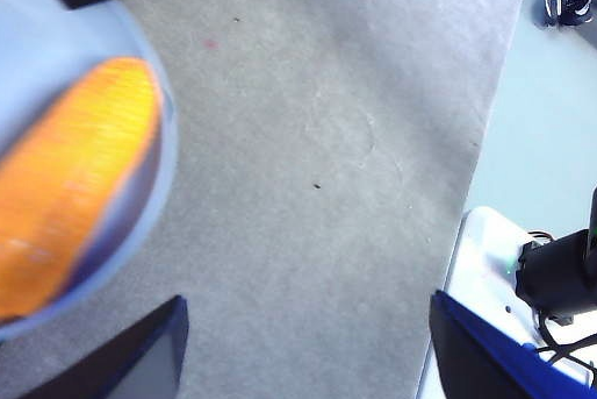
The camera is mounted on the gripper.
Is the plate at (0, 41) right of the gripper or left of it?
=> That's left.
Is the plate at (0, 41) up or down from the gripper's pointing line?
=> Shift up.
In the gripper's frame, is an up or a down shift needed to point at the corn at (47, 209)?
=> Move down.
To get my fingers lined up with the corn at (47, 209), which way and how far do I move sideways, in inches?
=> 4.9 in to the left, more or less.
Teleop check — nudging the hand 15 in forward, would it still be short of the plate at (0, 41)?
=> No
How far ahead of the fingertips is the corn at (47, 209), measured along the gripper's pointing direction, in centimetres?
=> 12.3 cm in the pointing direction.
